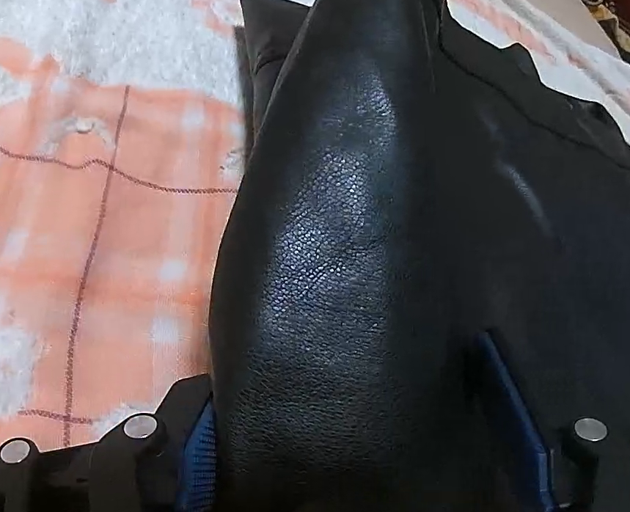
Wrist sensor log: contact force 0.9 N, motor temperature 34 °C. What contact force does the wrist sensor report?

0.9 N

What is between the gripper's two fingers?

A section of shiny black leather-like material is between the fingers.

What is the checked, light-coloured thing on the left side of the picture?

A peach and white cloth

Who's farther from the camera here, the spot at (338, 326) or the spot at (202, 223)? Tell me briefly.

That's the spot at (202, 223).

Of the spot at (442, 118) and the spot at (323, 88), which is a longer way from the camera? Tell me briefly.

the spot at (442, 118)

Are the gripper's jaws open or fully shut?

The jaws are open, with a wide gap between them.

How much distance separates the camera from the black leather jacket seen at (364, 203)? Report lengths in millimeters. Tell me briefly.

Close to 96mm.

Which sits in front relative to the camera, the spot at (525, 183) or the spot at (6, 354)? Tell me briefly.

The spot at (6, 354) is nearer the lens.

